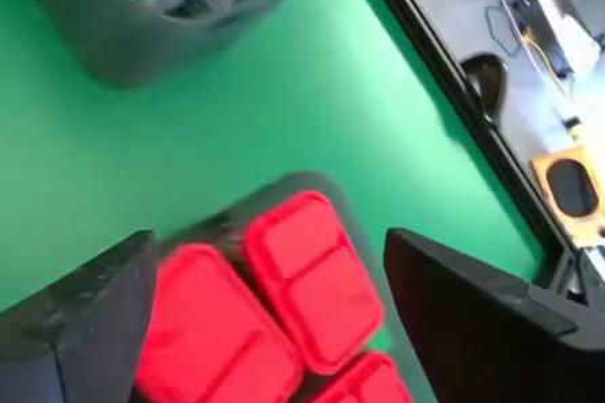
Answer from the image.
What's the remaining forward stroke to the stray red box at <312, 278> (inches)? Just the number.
2.1

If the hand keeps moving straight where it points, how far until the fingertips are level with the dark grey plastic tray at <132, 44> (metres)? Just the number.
0.120

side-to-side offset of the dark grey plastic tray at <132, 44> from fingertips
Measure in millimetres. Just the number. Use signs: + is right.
-62

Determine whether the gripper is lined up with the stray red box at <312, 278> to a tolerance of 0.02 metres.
no

